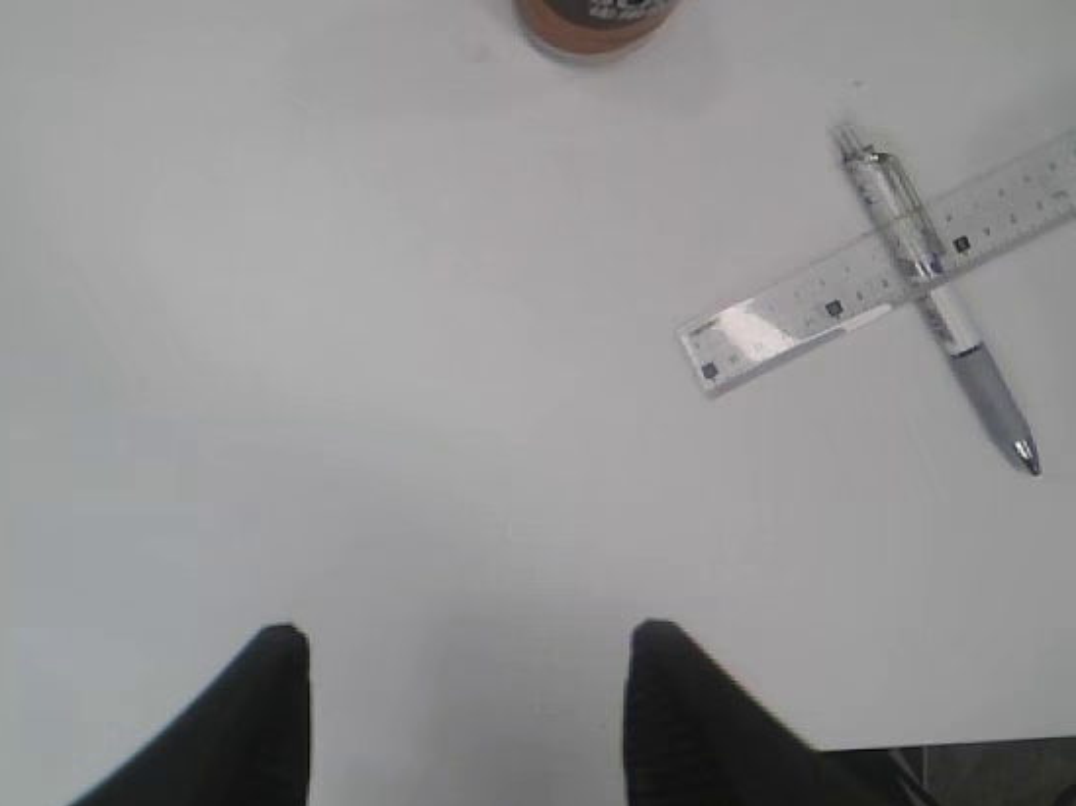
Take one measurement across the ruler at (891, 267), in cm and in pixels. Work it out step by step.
Actual size ≈ 2.8 cm
Opposite edges: (874, 231), (908, 300)
Apparent size = √((908 − 874)² + (300 − 231)²) = 77 px
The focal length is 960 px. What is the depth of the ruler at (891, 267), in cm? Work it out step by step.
Distance from the camera = focal length × actual size / apparent size = 960 × 2.8 / 77 = 34.9 cm
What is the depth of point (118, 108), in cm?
33.8
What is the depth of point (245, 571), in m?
0.35
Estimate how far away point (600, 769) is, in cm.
36.5
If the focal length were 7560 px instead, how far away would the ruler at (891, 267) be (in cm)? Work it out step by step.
Distance from the camera = focal length × actual size / apparent size = 7560 × 2.8 / 77 = 274.9 cm
